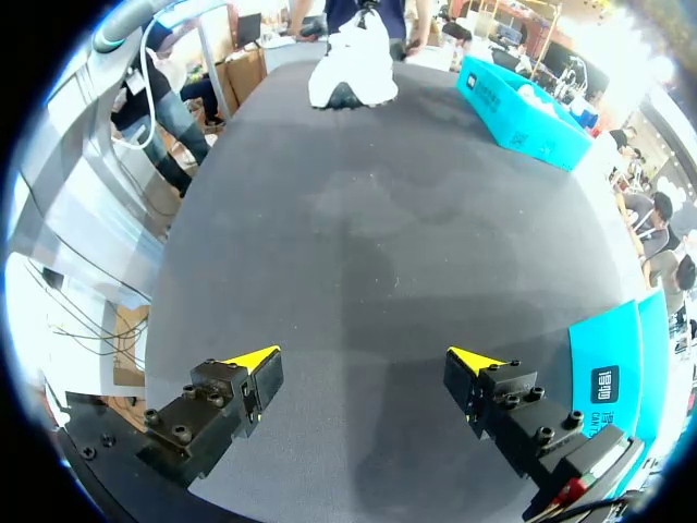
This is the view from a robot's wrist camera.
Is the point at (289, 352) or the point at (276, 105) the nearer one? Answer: Should be the point at (289, 352).
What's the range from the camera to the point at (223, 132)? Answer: Estimated at 38.7 cm.
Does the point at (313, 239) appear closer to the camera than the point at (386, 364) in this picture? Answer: No.
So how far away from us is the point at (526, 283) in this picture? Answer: I'd say 27.6 cm.
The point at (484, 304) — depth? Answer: 26.2 cm, roughly.
